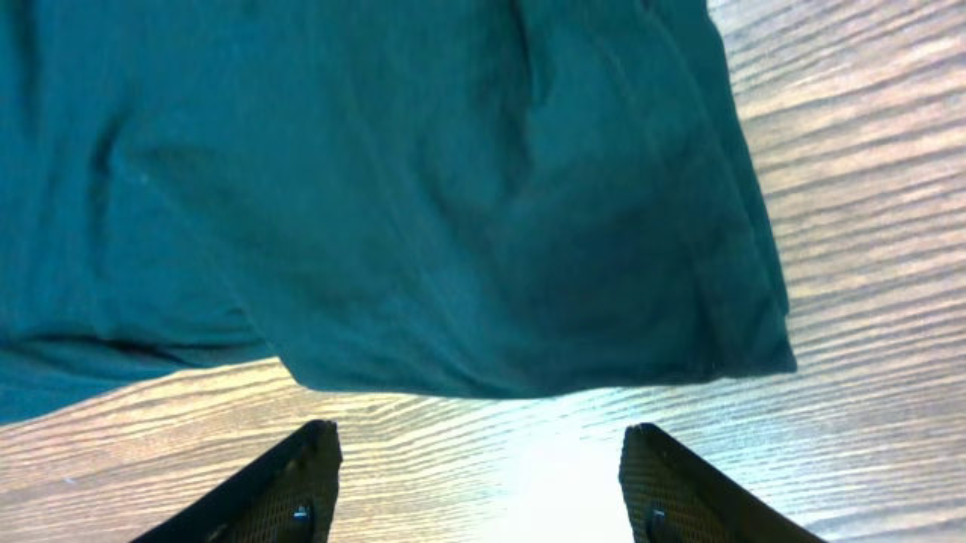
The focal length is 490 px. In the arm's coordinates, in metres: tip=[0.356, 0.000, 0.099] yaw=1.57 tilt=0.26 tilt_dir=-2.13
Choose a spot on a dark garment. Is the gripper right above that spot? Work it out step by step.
Dark garment: pixel (411, 193)
Where the gripper would land: (540, 282)
Gap right in the picture ≈ -0.053 m
Gap up in the picture ≈ 0.033 m
Picture right, in the arm's axes = (cos(yaw), sin(yaw)) = (cos(1.57), sin(1.57)) = (0.001, 1.000)
Picture up, in the arm's axes = (-sin(yaw), cos(yaw)) = (-1.000, 0.001)
Move = gap right × picture right + gap up × picture up = -0.053 × (0.001, 1.000) + 0.033 × (-1.000, 0.001) = (-0.033, -0.053) m
New position = tip + move = (0.356, 0.000) + (-0.033, -0.053) = (0.323, -0.053) m
Length of the move = √((-0.033)² + (-0.053)²) = 0.062 m
Lined up (within 0.02 m)? 0.062 ≥ 0.02, so no
